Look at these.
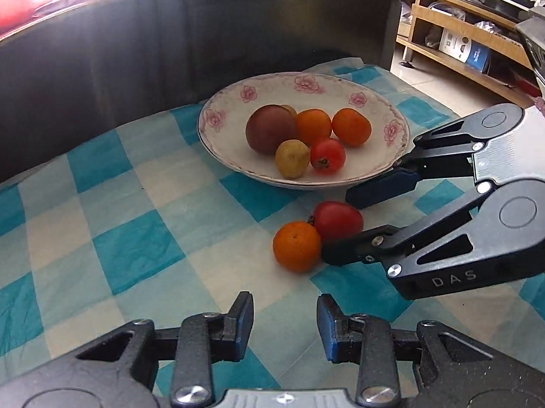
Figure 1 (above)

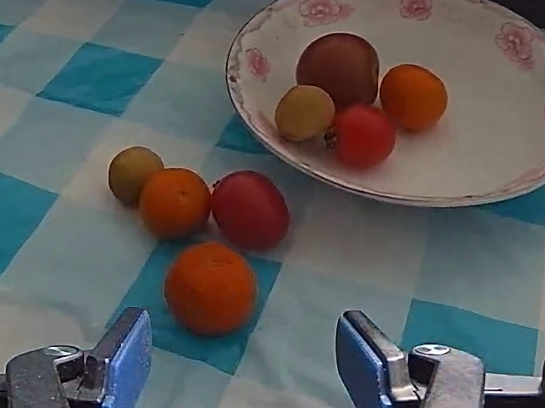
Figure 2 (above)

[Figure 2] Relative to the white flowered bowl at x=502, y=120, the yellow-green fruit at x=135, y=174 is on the left in the image.
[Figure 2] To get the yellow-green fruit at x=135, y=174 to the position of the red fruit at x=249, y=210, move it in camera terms 5.0 centimeters right, 1.4 centimeters down and 2.1 centimeters back.
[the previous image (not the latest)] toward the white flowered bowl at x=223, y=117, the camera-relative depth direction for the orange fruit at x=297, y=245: farther
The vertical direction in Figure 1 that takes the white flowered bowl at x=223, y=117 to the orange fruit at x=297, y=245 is down.
